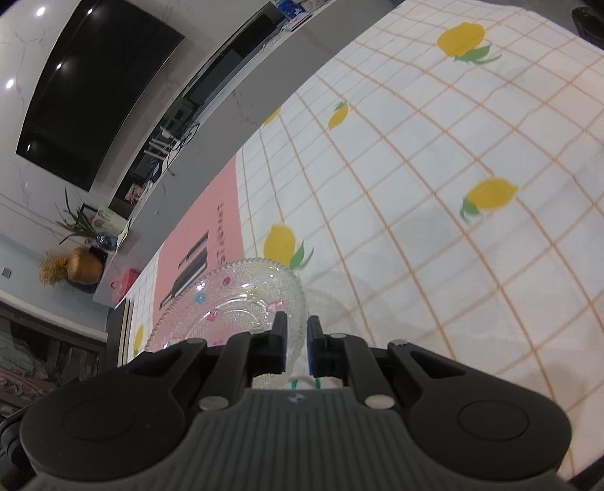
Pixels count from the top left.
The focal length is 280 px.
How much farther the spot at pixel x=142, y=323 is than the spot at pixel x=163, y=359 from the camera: 46.5 cm.
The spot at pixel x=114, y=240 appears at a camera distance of 180.3 cm.
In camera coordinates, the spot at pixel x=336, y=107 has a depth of 34.3 cm.
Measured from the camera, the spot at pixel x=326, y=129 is 33.7 cm away.
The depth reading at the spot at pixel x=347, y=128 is 30.9 cm.
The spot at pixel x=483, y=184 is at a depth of 17.6 cm.
